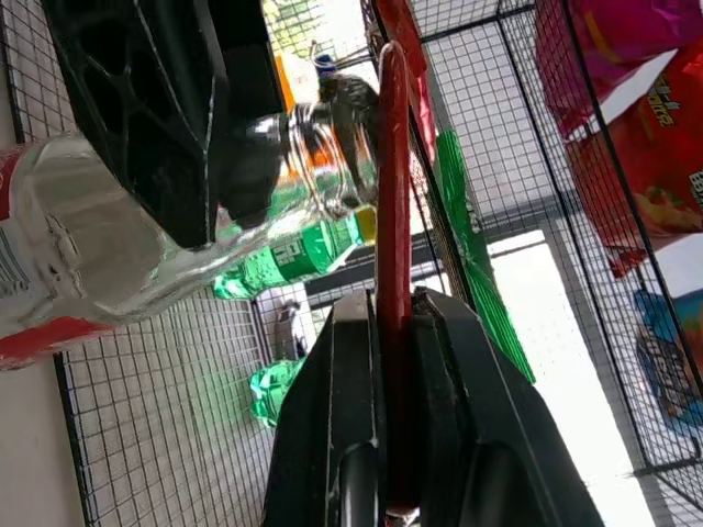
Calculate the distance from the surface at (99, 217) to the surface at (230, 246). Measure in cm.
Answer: around 2.9 cm
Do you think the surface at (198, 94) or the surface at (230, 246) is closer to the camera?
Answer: the surface at (198, 94)
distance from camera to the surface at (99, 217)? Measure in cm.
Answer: around 9.6 cm
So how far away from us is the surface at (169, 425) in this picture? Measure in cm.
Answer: around 26.8 cm
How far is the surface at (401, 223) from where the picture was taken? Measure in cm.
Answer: around 8.3 cm
